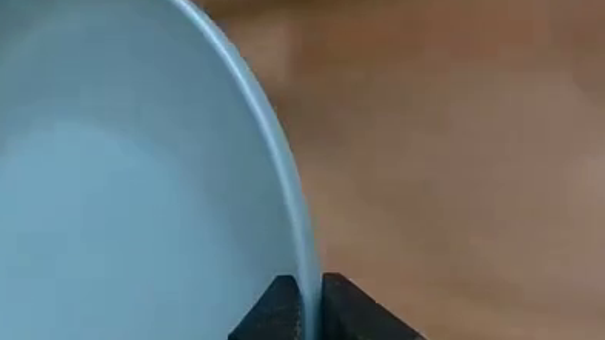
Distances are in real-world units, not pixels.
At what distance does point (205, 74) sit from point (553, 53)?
126 mm

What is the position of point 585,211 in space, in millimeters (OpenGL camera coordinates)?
(90, -14, -166)

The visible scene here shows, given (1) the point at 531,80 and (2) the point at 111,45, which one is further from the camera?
(1) the point at 531,80

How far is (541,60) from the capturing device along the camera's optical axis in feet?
0.604

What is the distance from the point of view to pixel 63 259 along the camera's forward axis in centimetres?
15.6

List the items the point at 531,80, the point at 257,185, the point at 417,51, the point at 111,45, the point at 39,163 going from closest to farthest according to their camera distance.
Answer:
the point at 257,185 → the point at 111,45 → the point at 39,163 → the point at 531,80 → the point at 417,51

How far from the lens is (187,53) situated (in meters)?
0.124

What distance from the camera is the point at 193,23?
4.56 inches

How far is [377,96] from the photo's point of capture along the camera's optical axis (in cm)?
21.2

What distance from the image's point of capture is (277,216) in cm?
11.3

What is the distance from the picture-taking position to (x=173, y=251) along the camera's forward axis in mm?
135

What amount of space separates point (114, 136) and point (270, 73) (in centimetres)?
11.0

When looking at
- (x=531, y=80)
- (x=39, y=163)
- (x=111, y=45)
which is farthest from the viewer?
(x=531, y=80)

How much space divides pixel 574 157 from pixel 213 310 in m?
0.127

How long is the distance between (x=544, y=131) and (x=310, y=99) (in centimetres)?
9.5

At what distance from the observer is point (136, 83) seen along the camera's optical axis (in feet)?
0.449

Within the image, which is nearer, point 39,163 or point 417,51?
point 39,163

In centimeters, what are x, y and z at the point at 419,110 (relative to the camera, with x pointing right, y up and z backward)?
(4.5, 2.3, -20.2)

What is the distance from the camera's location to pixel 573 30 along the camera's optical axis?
0.181 metres

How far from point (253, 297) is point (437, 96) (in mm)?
118

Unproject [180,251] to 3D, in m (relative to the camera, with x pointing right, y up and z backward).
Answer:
(-0.033, -0.022, -0.134)

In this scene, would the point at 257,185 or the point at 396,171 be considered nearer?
the point at 257,185
